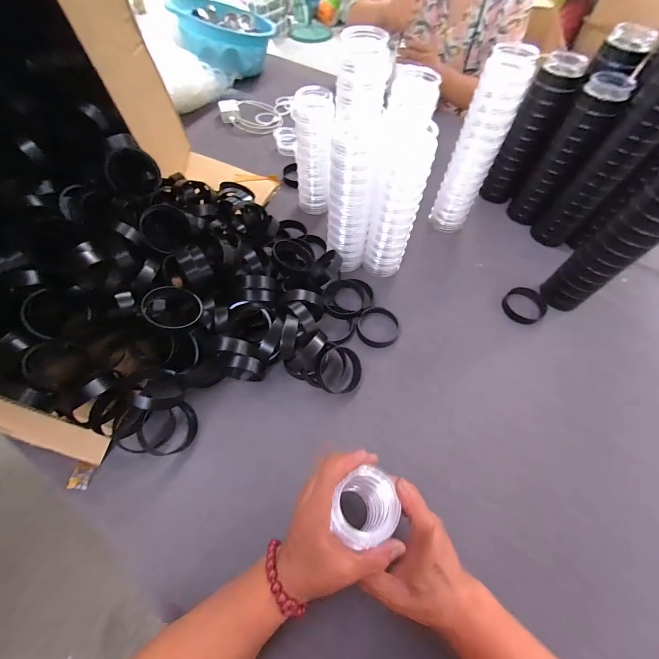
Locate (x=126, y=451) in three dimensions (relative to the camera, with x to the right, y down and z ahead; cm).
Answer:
(-25.9, 15.6, 39.5)

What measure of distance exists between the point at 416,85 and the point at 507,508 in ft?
1.894

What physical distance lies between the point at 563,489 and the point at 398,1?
0.984 metres

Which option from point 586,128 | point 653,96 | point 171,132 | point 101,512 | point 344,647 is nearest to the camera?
point 344,647

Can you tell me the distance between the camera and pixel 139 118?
0.479 meters

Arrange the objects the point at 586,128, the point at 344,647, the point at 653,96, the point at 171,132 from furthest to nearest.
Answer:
the point at 171,132, the point at 586,128, the point at 653,96, the point at 344,647

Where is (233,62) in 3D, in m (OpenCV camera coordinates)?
(-0.271, -0.752, 0.870)

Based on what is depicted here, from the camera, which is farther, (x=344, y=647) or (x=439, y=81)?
(x=439, y=81)

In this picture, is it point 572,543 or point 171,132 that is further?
point 171,132

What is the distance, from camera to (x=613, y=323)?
519 millimetres

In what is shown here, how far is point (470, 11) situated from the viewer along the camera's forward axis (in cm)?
83.4

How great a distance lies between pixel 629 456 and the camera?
413 millimetres

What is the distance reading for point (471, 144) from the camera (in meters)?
0.517

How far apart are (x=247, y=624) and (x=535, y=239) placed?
2.513ft

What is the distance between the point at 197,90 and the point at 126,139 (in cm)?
43.3

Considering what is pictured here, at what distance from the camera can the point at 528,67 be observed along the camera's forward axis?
0.427m

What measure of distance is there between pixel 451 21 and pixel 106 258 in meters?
1.090

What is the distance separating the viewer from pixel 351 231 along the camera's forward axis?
516 millimetres

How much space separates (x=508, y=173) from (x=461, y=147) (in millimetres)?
186

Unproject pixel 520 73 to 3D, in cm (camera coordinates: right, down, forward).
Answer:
(26.5, -35.6, 43.0)

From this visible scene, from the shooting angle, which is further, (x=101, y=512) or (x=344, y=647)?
(x=101, y=512)

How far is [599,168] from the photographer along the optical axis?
50.2 centimetres

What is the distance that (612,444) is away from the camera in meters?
0.419
